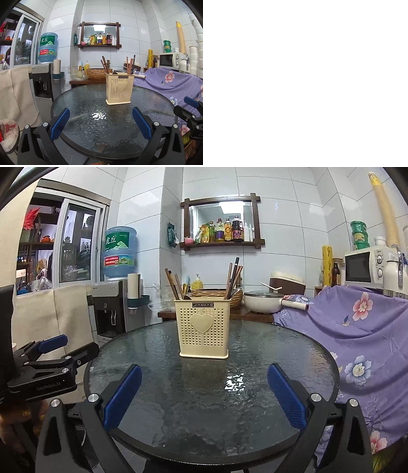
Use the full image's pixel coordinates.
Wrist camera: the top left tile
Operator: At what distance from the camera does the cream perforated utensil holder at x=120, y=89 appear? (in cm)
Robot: Estimated at 38 centimeters.
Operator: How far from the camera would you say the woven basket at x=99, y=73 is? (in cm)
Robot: The camera is 99 centimeters from the woven basket at x=99, y=73.
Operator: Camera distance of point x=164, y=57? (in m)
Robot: Roughly 0.88 meters from the viewpoint.
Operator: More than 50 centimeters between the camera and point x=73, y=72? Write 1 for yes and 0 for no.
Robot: 1
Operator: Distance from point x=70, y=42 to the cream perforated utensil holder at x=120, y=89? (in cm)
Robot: Somewhere around 95 centimeters.
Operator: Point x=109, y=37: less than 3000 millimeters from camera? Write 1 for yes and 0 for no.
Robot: 1
